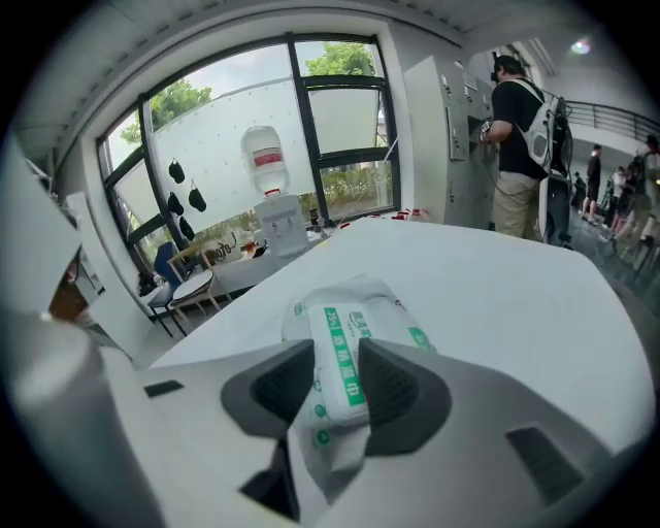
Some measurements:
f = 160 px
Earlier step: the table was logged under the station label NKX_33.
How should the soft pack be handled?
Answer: Grip it gently by its sides so the soft packaging isn't crushed or torn.
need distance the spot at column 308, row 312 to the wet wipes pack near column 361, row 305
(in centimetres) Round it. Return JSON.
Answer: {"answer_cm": 5}
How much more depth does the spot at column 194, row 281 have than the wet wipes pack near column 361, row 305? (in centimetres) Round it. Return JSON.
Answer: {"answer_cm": 97}
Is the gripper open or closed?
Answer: Partly open, around the pack.
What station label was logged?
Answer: The station label logged for the table was NKX_33.
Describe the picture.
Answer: A fisheye view shows a gripper at a white and green soft pack on a white table, with a water dispenser, chairs and windows behind and people on the right.
